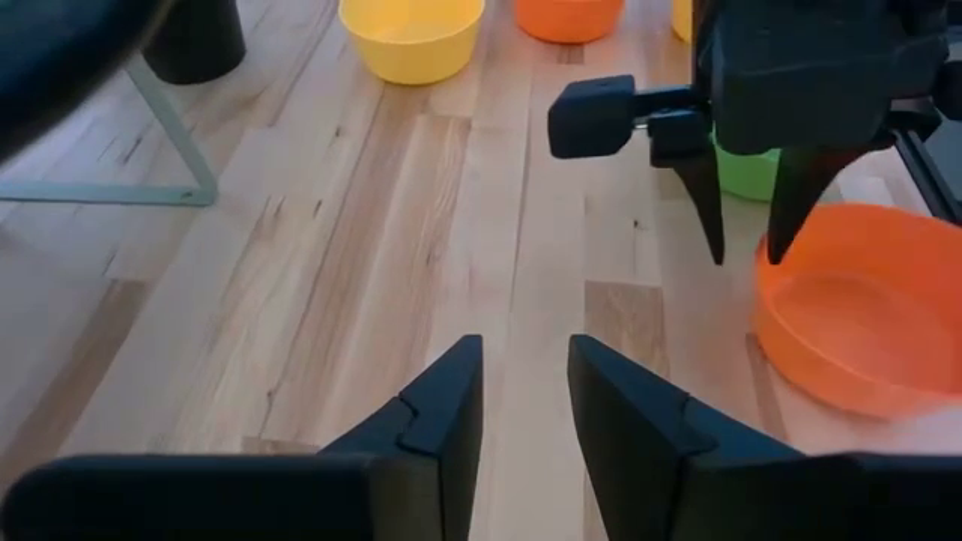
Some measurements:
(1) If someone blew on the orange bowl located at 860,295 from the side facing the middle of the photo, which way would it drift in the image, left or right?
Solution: Right
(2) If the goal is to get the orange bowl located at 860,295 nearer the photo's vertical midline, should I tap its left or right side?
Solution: Right
